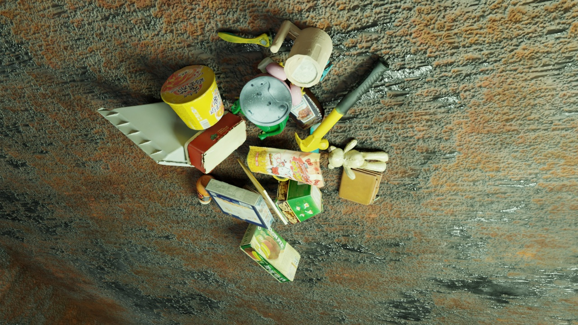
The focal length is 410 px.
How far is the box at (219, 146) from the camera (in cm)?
107.9
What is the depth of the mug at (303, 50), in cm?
86.0
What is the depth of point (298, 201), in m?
1.168
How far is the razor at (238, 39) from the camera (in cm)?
92.0
